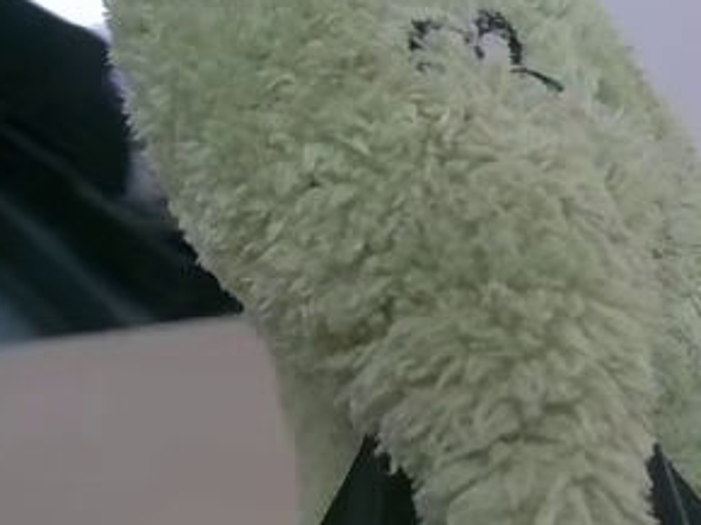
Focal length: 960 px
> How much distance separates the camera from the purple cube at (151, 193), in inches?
no purple cube visible
